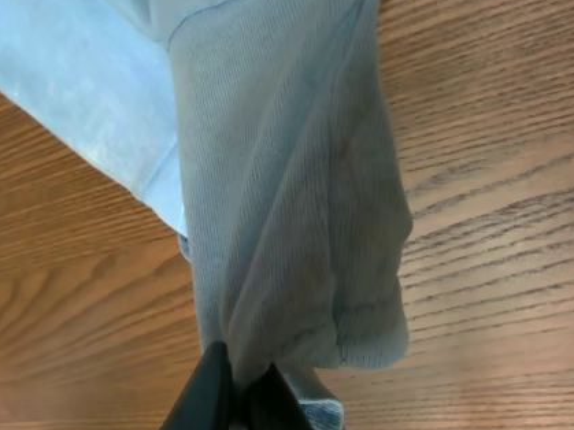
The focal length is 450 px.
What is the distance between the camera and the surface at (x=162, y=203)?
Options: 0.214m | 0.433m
0.214m

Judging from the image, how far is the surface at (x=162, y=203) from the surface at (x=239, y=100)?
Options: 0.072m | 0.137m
0.072m

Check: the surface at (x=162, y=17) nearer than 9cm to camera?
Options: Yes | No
No

